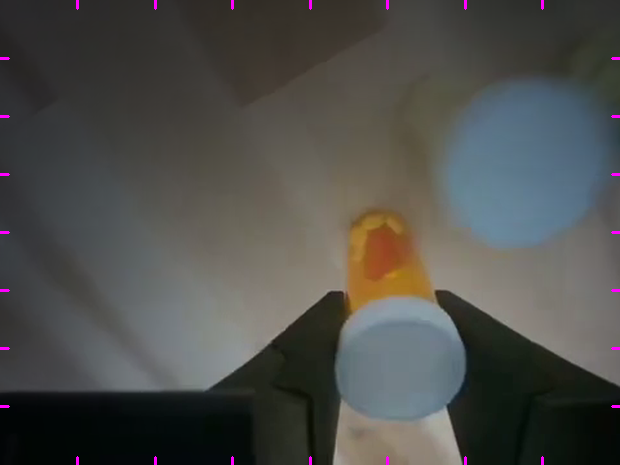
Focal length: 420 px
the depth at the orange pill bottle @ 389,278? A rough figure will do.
approx. 4 inches

